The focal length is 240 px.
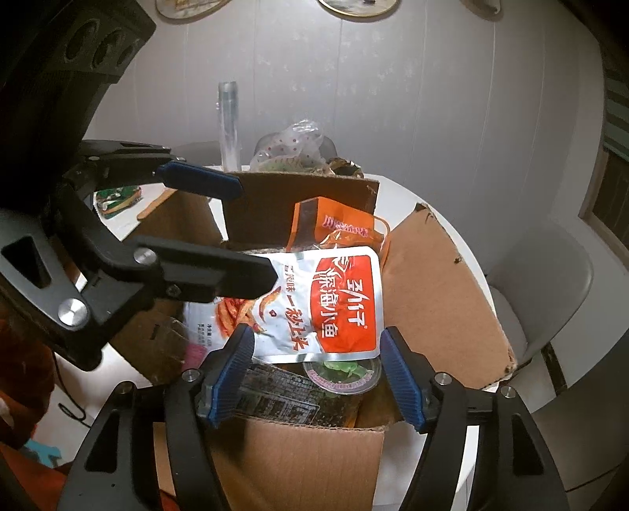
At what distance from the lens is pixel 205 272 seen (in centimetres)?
6.8

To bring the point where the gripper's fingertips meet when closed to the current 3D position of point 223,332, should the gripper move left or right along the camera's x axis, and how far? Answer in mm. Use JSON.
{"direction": "left", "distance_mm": 57}

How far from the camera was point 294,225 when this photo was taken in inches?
6.18

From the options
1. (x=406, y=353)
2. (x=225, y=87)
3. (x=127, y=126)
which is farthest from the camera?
(x=127, y=126)

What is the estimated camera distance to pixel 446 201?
122.2 centimetres

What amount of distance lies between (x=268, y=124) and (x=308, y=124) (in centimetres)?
64.9

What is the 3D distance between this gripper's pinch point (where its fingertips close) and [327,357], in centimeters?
1.8

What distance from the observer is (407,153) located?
1085 mm

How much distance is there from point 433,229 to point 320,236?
8.1 centimetres

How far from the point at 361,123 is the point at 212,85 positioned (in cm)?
79.1

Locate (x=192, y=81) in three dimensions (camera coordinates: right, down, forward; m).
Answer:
(-0.633, -0.972, 0.868)

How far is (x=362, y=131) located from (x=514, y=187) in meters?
1.033

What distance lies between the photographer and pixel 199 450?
43 mm

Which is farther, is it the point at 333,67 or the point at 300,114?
the point at 300,114

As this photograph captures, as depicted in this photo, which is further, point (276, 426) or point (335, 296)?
point (335, 296)

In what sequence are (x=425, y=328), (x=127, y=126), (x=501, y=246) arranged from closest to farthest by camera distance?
(x=425, y=328)
(x=127, y=126)
(x=501, y=246)

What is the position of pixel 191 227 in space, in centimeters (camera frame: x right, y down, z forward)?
(-9.6, -3.1, 17.2)

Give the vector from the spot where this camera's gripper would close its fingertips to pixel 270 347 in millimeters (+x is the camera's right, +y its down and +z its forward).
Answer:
(-27, 11, 8)

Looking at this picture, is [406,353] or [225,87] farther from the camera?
[225,87]

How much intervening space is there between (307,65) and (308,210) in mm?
1132

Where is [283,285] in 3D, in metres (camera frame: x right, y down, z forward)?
(-0.018, 0.011, 0.144)

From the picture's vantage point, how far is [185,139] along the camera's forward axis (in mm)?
1082

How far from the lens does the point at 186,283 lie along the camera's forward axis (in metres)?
0.061

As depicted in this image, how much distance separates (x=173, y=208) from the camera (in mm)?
149

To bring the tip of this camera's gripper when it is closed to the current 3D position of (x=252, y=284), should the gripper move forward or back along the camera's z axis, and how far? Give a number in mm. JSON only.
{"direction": "back", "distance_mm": 40}

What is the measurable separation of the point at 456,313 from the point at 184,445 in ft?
0.423

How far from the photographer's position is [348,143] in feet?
3.576
